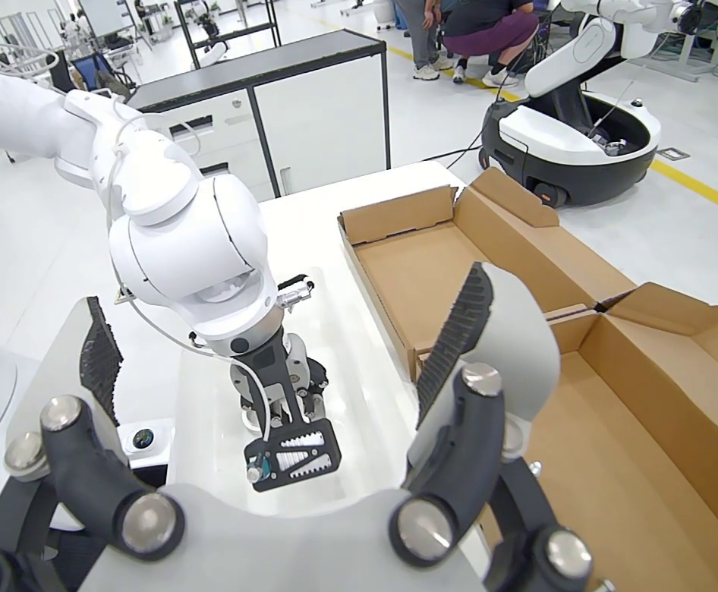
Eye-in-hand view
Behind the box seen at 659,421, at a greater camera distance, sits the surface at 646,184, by 152.0 cm.
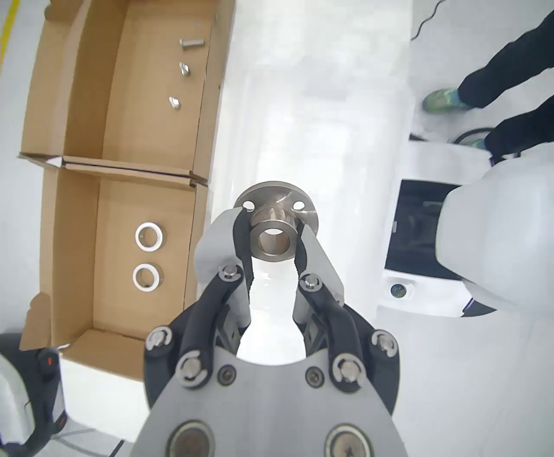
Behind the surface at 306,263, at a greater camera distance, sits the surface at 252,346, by 26.3 cm.
